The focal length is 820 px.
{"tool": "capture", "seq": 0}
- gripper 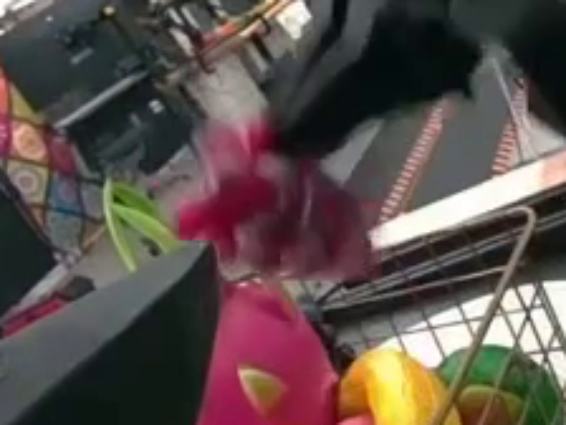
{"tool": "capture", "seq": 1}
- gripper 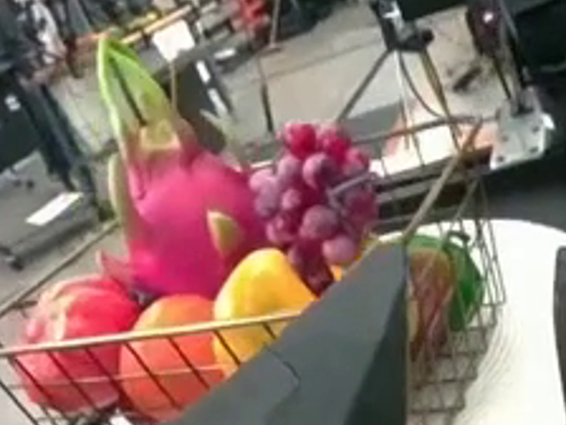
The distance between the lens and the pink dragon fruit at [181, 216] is 49 cm.
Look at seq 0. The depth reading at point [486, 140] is 313 cm.
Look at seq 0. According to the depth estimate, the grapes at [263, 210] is 32 cm from the camera.
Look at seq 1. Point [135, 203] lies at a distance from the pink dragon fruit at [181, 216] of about 3 cm.
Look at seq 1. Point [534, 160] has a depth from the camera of 69 cm.
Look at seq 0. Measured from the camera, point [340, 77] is 29 cm away.
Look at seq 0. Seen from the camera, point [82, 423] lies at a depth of 8 cm.
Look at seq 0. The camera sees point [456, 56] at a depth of 28 cm.
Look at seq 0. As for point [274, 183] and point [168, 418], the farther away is point [274, 183].
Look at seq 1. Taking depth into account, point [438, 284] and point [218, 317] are 13 cm apart.
